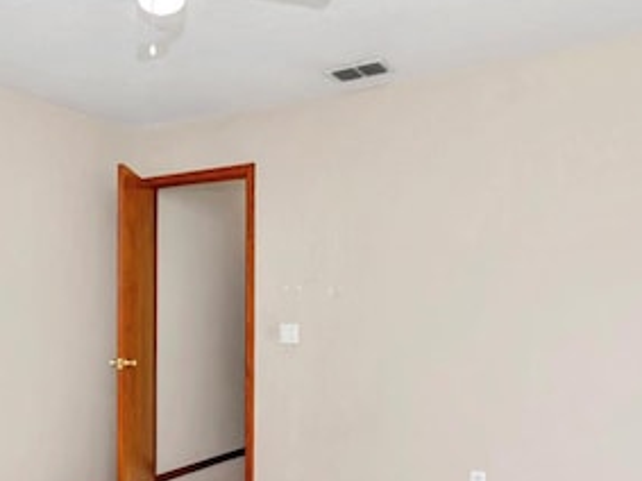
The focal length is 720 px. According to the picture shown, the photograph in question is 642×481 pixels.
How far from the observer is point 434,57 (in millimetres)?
3710

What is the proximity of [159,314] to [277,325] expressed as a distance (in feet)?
3.61

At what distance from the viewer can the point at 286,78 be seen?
153 inches

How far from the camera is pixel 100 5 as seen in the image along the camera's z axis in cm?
288

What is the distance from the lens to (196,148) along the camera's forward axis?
4610 millimetres

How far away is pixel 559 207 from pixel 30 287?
9.16 feet

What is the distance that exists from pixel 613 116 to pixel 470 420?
154 cm

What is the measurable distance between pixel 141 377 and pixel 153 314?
0.48 metres

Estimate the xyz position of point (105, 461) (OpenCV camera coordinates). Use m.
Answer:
(-1.41, 1.45, 4.41)

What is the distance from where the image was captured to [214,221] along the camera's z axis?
5.70 meters

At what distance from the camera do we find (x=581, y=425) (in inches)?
137

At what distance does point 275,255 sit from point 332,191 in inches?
19.8

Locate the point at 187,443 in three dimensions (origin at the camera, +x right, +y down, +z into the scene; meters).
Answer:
(-1.01, 1.54, 5.20)

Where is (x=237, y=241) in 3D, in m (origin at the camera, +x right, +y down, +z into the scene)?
(-0.72, 0.02, 6.07)

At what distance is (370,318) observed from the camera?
402cm

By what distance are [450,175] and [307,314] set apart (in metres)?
1.08

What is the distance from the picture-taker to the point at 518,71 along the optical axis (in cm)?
380

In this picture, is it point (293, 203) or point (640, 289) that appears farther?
point (293, 203)

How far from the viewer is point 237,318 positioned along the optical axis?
6.00 m

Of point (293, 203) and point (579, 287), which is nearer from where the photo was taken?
point (579, 287)
